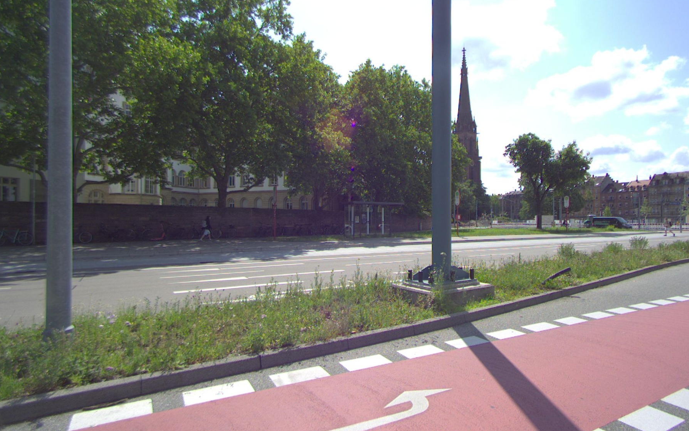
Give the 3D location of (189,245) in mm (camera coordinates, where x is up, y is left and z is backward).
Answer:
(-1446, 7836, -19367)

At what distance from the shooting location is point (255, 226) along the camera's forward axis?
30.2 m

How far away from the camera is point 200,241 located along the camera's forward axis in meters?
21.4

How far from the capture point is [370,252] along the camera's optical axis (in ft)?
58.0

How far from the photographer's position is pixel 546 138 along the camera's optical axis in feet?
142

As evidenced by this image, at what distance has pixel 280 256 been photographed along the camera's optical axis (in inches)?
652

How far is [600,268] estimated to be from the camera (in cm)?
955

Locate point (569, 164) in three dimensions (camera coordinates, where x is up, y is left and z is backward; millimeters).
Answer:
(5564, -25420, -42320)

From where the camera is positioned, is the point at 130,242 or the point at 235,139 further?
the point at 235,139

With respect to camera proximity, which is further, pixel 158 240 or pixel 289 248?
pixel 158 240

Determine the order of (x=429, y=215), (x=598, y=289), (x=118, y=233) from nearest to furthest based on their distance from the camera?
(x=429, y=215) < (x=598, y=289) < (x=118, y=233)

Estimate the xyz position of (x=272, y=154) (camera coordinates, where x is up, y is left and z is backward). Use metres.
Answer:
(3.88, 4.73, -25.02)

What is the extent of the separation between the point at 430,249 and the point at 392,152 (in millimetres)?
32814

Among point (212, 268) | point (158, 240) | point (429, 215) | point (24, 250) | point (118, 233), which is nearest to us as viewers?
point (429, 215)

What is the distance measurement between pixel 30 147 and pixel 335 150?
56.4 feet

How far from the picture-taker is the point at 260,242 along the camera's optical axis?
70.1ft

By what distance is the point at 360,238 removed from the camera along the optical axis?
24.8 m

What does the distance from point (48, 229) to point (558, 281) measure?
27.2 feet

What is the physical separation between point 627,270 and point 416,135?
2919cm

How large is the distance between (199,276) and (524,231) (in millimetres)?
30442

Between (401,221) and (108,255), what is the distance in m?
39.3

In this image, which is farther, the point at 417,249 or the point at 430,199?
the point at 417,249

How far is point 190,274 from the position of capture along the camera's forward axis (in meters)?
10.6
